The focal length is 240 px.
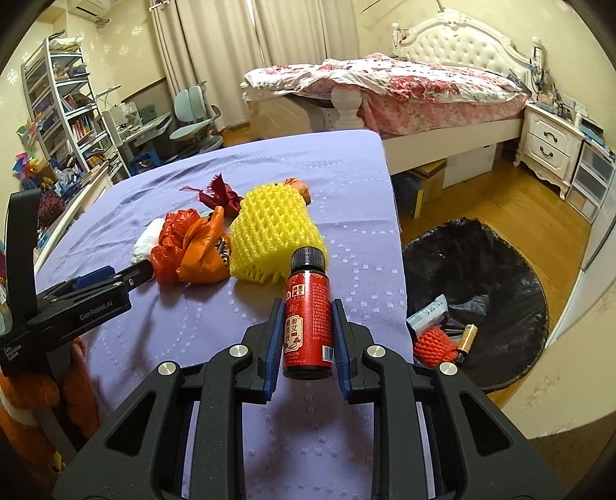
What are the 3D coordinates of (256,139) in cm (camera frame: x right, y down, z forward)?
(-52.9, -110.7, 218.9)

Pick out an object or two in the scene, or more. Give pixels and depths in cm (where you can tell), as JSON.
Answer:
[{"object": "lined trash bin", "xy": [477, 269], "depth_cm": 33.5}, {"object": "orange foam net", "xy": [432, 346]}, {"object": "purple bedcover", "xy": [327, 173], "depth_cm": 27.4}, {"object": "small red bottle", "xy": [308, 307], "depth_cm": 10.5}]

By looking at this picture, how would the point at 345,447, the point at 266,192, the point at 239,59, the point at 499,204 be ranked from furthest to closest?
the point at 239,59 → the point at 499,204 → the point at 266,192 → the point at 345,447

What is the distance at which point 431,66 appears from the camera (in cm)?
126.6

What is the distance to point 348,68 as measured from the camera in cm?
86.5

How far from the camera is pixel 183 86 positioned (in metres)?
1.938

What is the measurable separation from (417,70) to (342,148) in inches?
43.82

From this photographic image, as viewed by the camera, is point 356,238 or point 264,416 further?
point 356,238

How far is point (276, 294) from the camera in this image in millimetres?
168

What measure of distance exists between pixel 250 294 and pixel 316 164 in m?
0.196

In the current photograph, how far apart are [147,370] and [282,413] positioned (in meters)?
0.115

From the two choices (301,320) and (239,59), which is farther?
(239,59)

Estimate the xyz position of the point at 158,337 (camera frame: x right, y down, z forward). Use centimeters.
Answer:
(-12.4, 7.3, 15.6)

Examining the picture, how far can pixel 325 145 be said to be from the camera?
0.338m

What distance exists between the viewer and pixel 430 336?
1.022 feet

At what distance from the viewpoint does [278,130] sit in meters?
1.403

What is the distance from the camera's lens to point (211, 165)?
0.377 meters

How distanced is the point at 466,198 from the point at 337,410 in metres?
1.354
